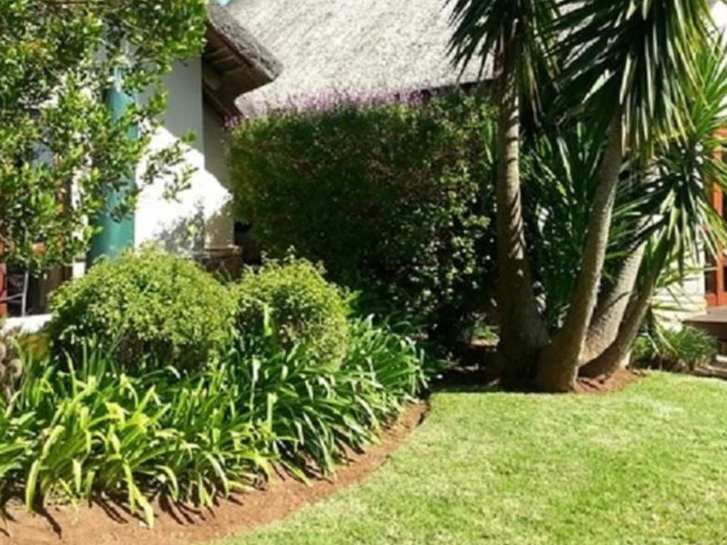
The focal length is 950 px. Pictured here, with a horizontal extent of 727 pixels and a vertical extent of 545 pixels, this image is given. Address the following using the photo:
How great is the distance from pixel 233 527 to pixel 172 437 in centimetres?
59

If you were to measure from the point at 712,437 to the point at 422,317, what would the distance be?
9.72 ft

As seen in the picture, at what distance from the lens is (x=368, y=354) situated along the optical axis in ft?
23.6

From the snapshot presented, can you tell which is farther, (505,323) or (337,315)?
(505,323)

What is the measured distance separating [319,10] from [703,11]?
441 inches

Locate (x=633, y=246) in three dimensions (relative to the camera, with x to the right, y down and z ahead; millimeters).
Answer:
(2397, -228, 8323)

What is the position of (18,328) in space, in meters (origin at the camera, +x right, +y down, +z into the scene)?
(-2.52, 0.41, 7.17)

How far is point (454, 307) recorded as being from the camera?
29.9 feet

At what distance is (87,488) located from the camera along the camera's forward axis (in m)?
5.05

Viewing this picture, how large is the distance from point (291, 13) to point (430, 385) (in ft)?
38.0

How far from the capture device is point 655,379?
8.85m

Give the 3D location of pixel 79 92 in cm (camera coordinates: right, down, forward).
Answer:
(-128, -82, 438)

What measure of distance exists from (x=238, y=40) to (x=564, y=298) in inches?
213

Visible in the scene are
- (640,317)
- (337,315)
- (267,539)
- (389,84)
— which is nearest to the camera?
(267,539)

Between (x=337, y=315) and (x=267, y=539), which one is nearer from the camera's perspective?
(x=267, y=539)

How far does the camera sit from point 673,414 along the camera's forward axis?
7.29 m

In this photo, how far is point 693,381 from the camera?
8771mm

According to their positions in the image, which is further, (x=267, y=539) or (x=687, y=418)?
(x=687, y=418)

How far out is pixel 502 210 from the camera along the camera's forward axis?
8.27 meters

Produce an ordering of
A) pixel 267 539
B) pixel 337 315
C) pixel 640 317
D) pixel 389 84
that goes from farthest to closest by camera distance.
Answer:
pixel 389 84
pixel 640 317
pixel 337 315
pixel 267 539

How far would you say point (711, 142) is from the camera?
8.17 meters

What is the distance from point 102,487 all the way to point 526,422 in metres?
3.11

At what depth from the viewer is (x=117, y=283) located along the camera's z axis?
19.7 ft
